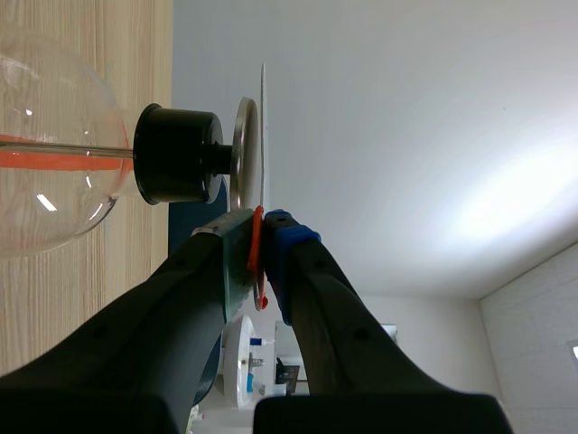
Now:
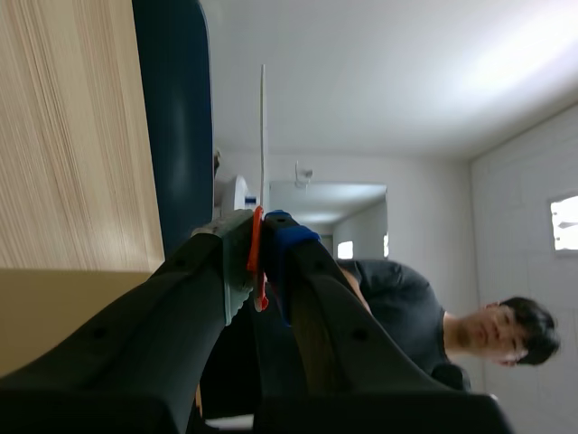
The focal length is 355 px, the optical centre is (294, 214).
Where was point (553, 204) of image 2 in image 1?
[574, 348]
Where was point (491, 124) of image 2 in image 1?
[492, 264]
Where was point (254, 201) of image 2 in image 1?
[259, 341]
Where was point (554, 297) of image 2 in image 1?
out of view
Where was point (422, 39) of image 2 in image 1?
[415, 192]
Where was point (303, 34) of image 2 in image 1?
[309, 188]
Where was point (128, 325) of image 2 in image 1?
on the gripper
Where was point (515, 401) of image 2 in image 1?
out of view
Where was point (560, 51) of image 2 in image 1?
[541, 202]
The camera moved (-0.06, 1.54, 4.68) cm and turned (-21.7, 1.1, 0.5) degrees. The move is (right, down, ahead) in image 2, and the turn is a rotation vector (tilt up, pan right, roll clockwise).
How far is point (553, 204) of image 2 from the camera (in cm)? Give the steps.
Match in image 1: (574, 348)
Lens distortion: too large to triangulate
Estimated depth: about 201.9 cm
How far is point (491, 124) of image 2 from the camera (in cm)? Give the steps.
Match in image 1: (492, 264)
Lens distortion: small
Corrected for the turn = (492, 264) rotated by (21.7, -1.1, -0.5) degrees = (487, 126)
Shift in x = 487 - 491 = -4 px, too small to triangulate
Estimated depth: about 220.8 cm
